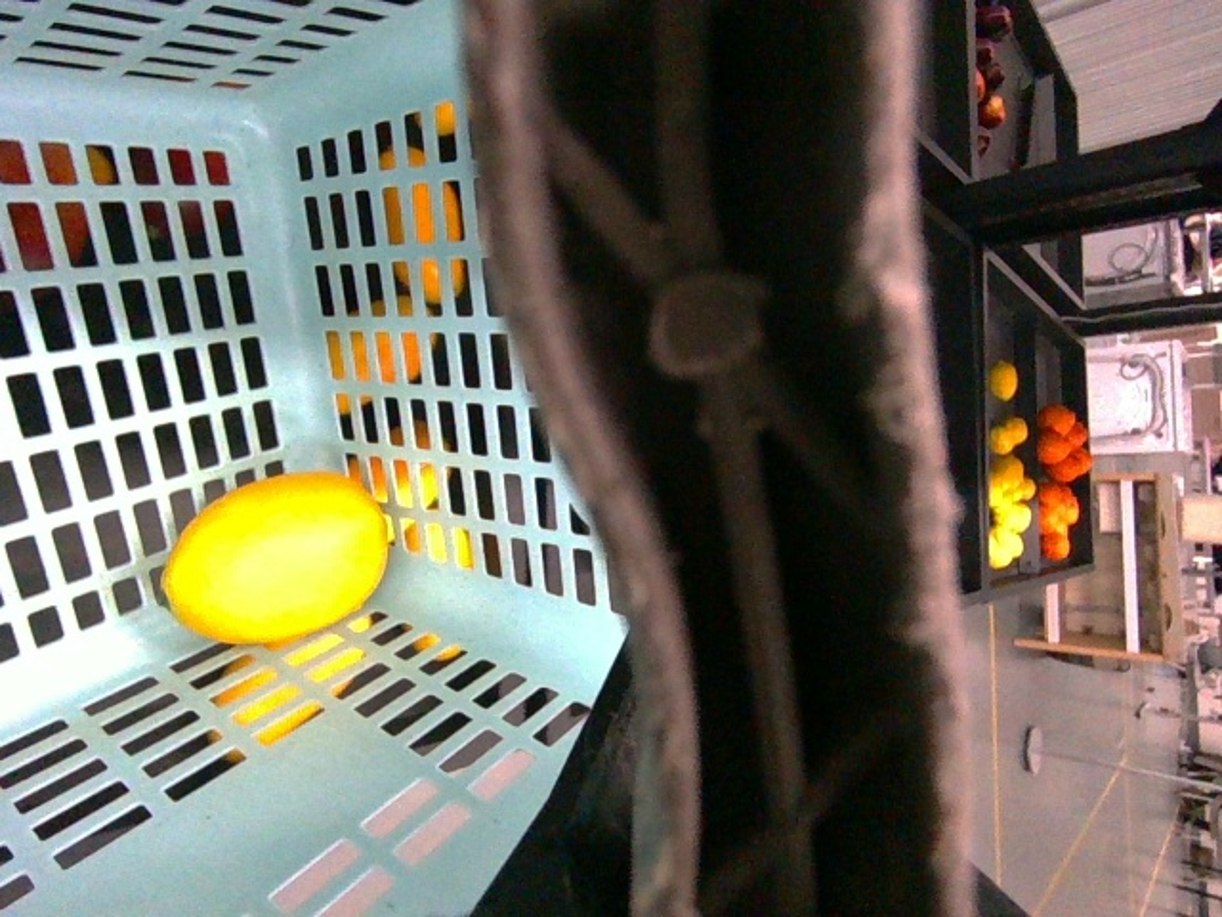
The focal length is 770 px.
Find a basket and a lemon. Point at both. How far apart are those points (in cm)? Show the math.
Basket: at (243, 295), depth ≈ 31.1 cm
Lemon: at (281, 558), depth ≈ 29.2 cm
Gap in the image plane ≈ 10.9 cm
Depth gap = 31.1 - 29.2 = 1.9 cm
Total distance = sqrt(gap in the image plane^2 + depth gap^2) = sqrt(10.9^2 + 1.9^2) = 11.1 cm
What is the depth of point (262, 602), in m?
0.291
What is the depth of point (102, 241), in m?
0.267
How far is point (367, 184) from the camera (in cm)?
28.5
